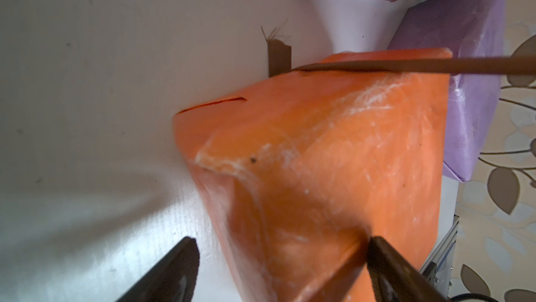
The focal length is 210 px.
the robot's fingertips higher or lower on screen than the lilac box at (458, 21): lower
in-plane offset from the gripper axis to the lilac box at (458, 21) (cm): 16 to the right and 9 up
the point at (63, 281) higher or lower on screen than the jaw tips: lower
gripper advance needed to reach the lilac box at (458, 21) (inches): 6
